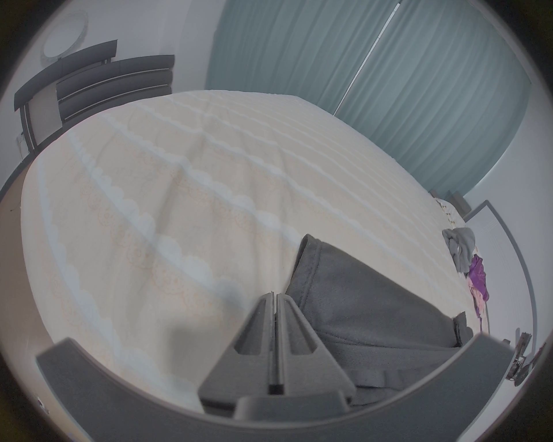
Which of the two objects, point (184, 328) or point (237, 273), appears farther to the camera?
point (237, 273)

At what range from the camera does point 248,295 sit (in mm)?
101

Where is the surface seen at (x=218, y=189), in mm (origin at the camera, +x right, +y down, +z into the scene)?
(-59, -32, 147)

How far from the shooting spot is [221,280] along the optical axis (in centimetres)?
10.1

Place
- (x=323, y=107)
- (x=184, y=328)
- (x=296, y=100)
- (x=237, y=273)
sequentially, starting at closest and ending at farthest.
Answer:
(x=184, y=328)
(x=237, y=273)
(x=296, y=100)
(x=323, y=107)

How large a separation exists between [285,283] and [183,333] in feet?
0.273

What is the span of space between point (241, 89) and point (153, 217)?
201.9 centimetres

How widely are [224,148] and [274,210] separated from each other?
12.1 centimetres

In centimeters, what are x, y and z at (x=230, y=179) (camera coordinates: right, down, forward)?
(-5.1, -4.8, 16.2)

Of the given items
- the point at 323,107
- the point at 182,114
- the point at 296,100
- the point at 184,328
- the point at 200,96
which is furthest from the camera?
the point at 323,107

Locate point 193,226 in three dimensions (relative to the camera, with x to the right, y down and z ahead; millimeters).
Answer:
(-69, 5, 115)

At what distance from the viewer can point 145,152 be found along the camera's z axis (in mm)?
139

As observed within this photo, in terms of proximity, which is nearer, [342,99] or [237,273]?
[237,273]

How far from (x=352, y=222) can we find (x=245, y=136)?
0.727ft

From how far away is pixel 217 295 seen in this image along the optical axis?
0.094 metres

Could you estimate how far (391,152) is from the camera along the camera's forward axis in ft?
3.804

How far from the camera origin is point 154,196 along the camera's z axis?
0.113 metres

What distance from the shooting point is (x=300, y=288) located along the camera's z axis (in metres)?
0.106

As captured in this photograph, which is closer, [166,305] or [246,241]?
[166,305]

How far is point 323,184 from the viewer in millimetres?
230

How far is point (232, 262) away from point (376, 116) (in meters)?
1.641

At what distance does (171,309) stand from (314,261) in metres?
0.113

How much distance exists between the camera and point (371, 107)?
0.992 meters
